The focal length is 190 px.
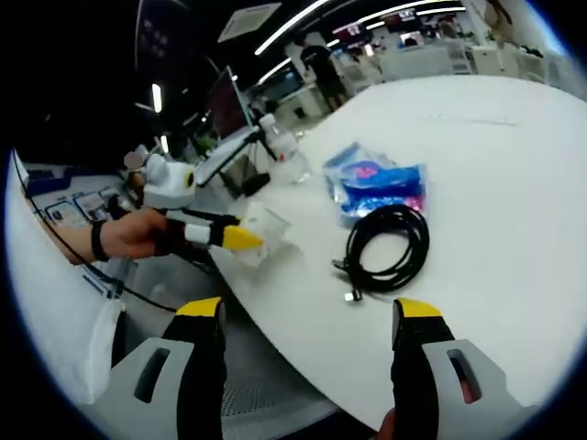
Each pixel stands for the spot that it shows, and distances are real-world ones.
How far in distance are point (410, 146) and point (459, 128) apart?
13.7 cm

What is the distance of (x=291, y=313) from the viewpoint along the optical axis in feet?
0.745

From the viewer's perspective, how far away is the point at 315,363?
162 millimetres

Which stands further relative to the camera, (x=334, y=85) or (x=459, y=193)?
(x=334, y=85)

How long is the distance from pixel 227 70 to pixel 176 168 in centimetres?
47.3

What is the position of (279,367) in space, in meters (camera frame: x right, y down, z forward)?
(-0.028, 0.184, 0.181)

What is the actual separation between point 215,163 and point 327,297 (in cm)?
53.2

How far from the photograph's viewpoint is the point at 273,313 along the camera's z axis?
0.238 meters

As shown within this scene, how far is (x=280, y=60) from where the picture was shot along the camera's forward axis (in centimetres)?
357.3

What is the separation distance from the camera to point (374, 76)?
2060 mm

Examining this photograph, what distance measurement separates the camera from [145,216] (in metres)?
0.196

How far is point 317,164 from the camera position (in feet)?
1.611

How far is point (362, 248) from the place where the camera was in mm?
239

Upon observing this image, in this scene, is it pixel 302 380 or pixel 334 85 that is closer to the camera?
pixel 302 380

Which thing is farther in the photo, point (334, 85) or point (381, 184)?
point (334, 85)

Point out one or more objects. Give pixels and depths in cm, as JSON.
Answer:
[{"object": "cup", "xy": [260, 231], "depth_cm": 24.5}, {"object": "flat wrapper", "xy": [376, 183], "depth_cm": 26.0}]

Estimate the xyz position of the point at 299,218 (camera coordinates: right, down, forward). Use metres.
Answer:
(-0.006, 0.007, 0.364)

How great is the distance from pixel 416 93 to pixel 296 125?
13.396 feet
